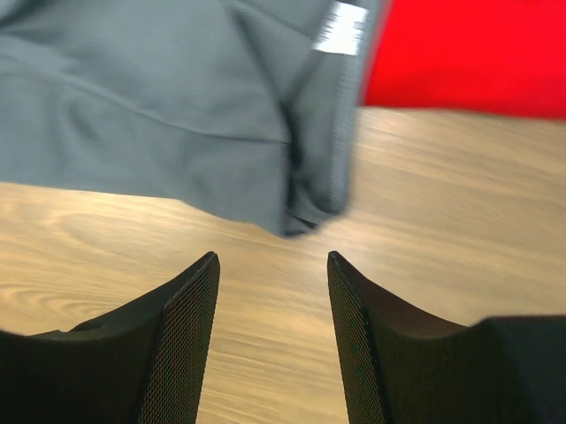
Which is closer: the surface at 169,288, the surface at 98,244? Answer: the surface at 169,288
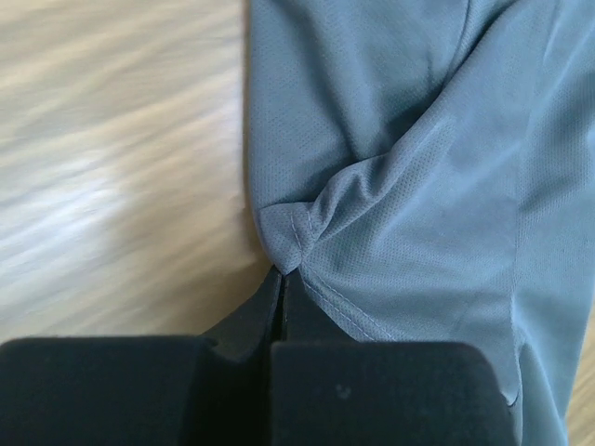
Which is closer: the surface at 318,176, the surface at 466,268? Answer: the surface at 318,176
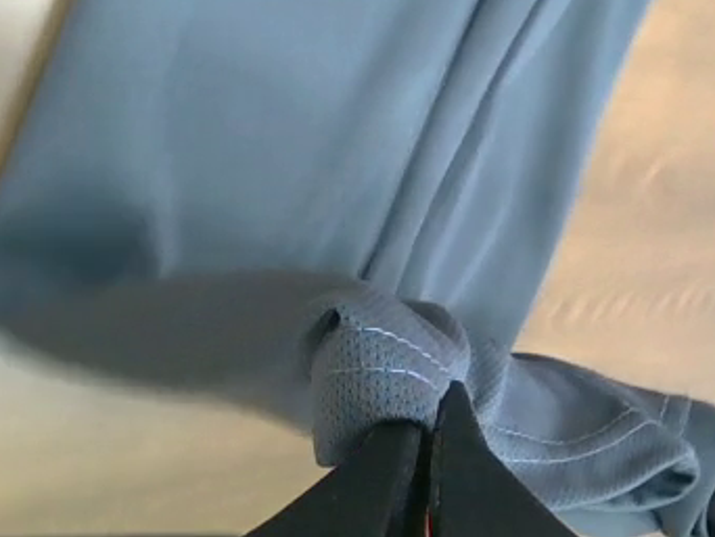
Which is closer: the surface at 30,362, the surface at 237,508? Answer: the surface at 30,362
